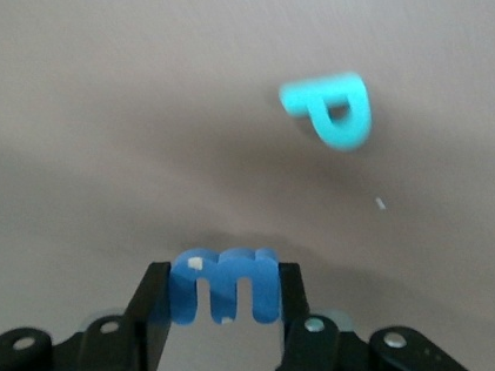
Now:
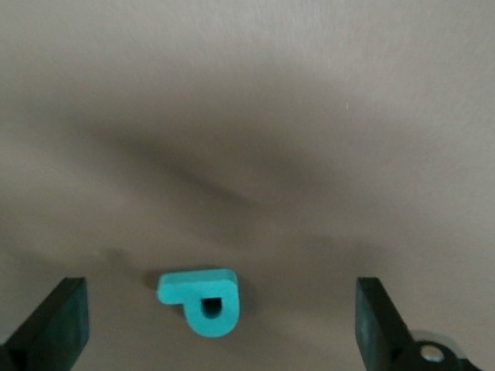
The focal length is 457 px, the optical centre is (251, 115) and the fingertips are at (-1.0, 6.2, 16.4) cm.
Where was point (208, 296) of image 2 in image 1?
[334, 98]
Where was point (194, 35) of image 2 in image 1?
out of view
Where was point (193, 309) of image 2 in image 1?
[320, 116]
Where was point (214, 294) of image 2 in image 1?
[340, 95]
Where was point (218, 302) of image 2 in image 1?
[345, 105]
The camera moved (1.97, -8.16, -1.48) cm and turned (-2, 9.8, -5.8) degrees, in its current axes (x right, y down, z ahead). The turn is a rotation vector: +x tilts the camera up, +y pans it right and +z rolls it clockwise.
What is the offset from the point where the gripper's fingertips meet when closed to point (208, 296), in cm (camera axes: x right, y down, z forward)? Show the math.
In image 1: (334, 98)
Lens distortion: small
With the camera's turn undone = (334, 98) rotated by (2, -9.8, 5.8) degrees = (257, 87)
Shift in y = 87 - 296 = -209 px
Pixels from centre = 87 - 115 = -28 px
Depth = (focal length * move down - pixels from centre * move ahead) / shift = (457 * (-8.16) - (-28) * (-1.48)) / (-209) = (-3729.12 - 41.44) / (-209) = -3770.56 / (-209) = 18.0 cm
Right of the camera = (x - centre x) * depth / focal length = (208 - 251) * 18.0 / 457 = -1.7 cm
Down from the camera = (y - centre y) * depth / focal length = (296 - 115) * 18.0 / 457 = 7.1 cm
Offset = (right, down, depth) - fingertips = (-1.7, 7.1, 18.0) - (-1.0, 6.2, 16.4) = (-0.7, 0.9, 1.6) cm
Between the fingers? maybe
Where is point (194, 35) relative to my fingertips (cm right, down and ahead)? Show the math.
In image 1: out of view, so can't triangulate
Depth ~ 17.0 cm
Right of the camera = (x - centre x) * depth / focal length = (194 - 251) * 17.0 / 457 = -2.1 cm
Down from the camera = (y - centre y) * depth / focal length = (35 - 115) * 17.0 / 457 = -3.0 cm
Offset = (right, down, depth) - fingertips = (-2.1, -3.0, 17.0) - (-1.0, 6.2, 16.4) = (-1.1, -9.2, 0.6) cm
Between the fingers? no
